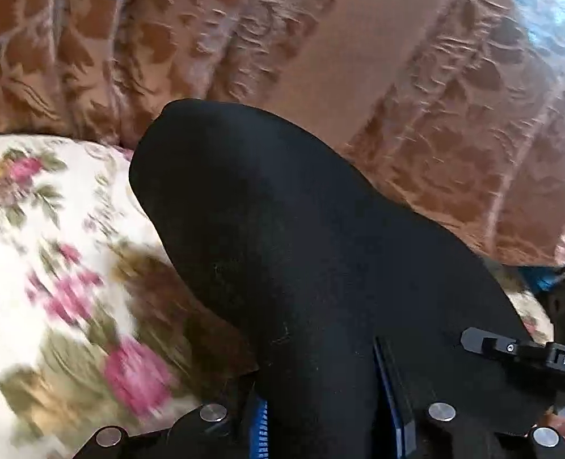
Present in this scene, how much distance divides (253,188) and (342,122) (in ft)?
0.931

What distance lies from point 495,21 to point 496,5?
0.023 metres

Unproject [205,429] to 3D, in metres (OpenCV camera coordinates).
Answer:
(-0.019, 0.045, 0.070)

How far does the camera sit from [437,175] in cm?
53.4

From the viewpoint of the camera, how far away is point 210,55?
27.3 cm

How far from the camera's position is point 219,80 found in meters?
0.356

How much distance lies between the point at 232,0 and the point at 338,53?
0.388 ft

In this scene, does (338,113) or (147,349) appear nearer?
(147,349)

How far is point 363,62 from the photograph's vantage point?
0.312 m

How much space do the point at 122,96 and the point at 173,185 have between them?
0.258 meters

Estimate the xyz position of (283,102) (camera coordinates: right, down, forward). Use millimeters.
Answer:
(-2, -135, 358)

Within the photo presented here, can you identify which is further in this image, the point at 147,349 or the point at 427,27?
the point at 427,27

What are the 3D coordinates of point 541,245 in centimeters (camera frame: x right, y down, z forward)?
(49.1, 2.1, 53.5)

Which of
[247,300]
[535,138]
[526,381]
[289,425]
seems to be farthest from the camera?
[535,138]

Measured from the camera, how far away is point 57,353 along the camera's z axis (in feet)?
0.570

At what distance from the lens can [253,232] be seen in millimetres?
111

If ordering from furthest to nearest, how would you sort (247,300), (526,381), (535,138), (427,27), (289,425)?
(535,138), (427,27), (526,381), (247,300), (289,425)

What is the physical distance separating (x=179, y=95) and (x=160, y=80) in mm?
26

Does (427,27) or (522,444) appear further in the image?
(427,27)

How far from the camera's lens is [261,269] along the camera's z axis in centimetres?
10.5

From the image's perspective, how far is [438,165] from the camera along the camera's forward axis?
1.712 feet

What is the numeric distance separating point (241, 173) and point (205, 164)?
16mm

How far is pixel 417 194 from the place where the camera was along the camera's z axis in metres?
0.581
